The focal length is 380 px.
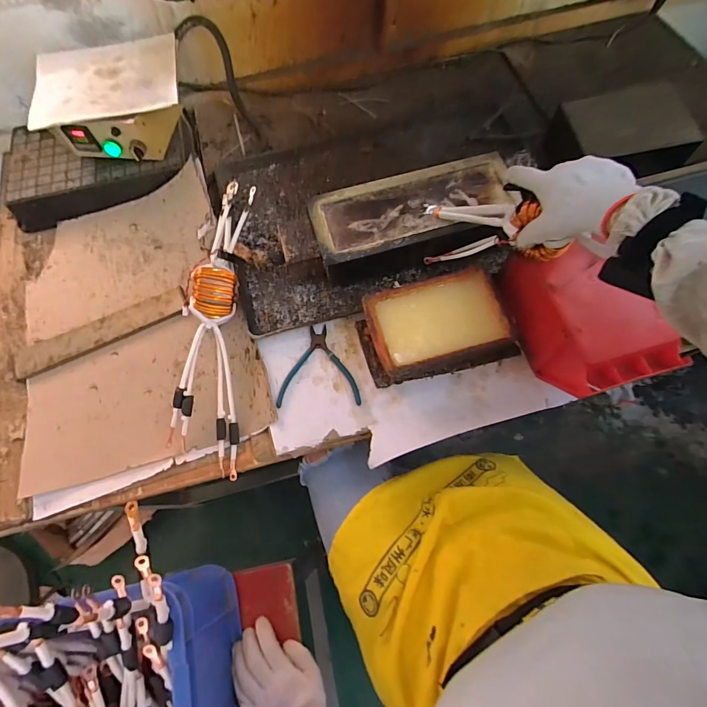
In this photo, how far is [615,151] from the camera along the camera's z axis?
0.69m

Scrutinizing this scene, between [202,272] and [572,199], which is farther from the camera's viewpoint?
[202,272]

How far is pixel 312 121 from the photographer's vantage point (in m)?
0.85

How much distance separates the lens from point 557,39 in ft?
3.09

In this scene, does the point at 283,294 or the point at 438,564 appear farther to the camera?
the point at 283,294

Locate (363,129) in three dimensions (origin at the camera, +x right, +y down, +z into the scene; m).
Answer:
(0.023, -0.489, 0.830)

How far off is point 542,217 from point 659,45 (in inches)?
34.14

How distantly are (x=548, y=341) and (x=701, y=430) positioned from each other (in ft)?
5.29

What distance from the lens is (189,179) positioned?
723 mm

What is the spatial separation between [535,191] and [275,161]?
0.54 meters

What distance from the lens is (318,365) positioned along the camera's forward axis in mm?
619

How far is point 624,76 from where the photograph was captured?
2.869 ft

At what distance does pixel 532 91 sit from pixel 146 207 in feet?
2.88

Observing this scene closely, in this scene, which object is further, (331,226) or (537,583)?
(331,226)

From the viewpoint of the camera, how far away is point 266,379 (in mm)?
604

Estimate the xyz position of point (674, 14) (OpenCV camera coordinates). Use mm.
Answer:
(857, -906, 1016)

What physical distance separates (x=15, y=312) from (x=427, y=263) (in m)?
0.76

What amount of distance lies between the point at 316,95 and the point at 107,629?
3.396 feet

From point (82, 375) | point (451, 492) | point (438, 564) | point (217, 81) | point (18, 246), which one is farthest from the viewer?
point (217, 81)

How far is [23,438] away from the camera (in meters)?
0.62

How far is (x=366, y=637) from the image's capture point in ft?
1.63

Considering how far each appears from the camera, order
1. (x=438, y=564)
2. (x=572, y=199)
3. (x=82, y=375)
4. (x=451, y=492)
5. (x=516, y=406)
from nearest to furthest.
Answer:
(x=572, y=199) < (x=438, y=564) < (x=451, y=492) < (x=516, y=406) < (x=82, y=375)

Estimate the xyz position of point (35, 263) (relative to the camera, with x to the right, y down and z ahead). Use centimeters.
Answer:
(-63.1, -17.9, 75.7)
